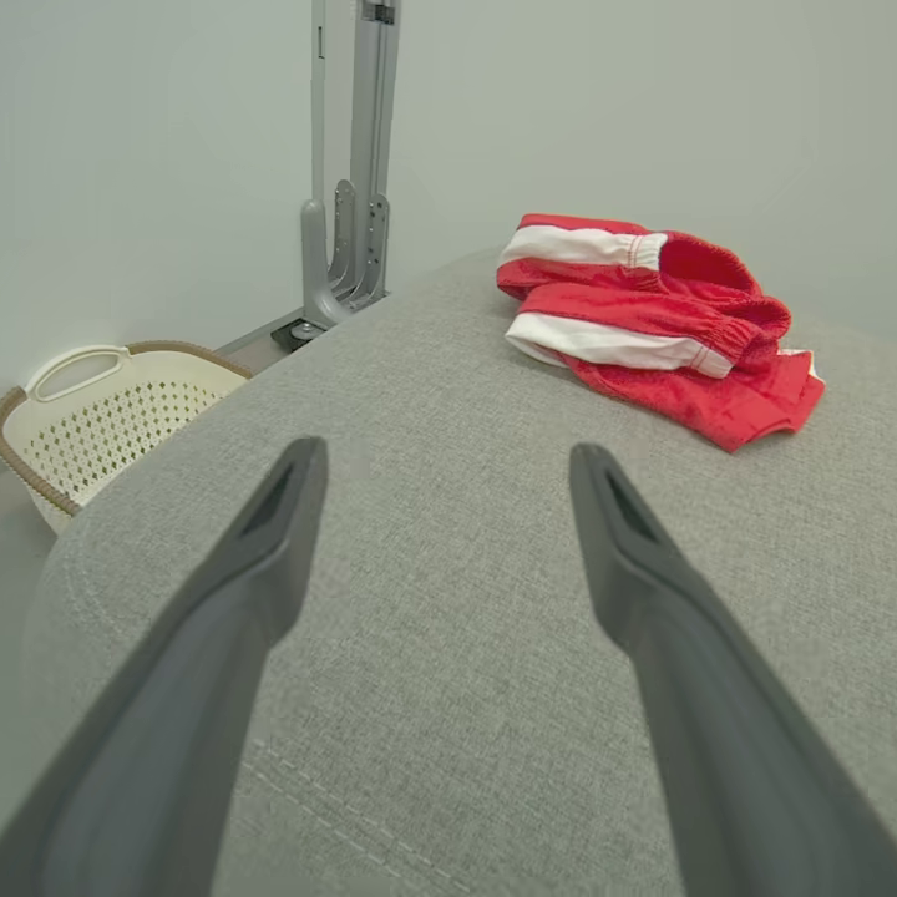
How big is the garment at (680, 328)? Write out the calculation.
True span ~ 19.5 cm
Opposite edges: (506, 249), (821, 393)
Span in pixels = sqrt((821 - 506)**2 + (393 - 249)**2) = 346 px
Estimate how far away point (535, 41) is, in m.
0.701
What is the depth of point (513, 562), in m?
0.236
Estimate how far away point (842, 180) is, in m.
0.627
